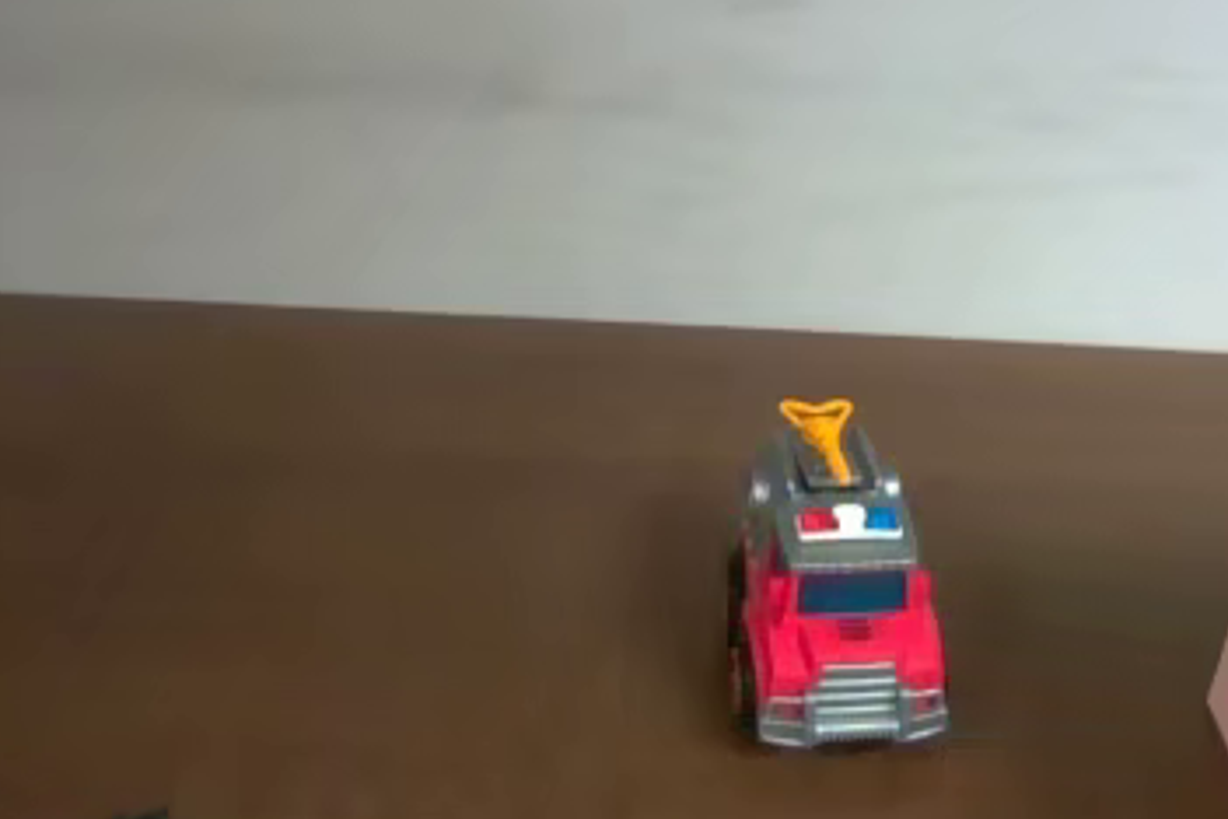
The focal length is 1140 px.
[request] Give the true size of the red toy truck seen at column 834, row 621 along its longest axis. In centimeters, please. Just the number.
[reply] 10.8
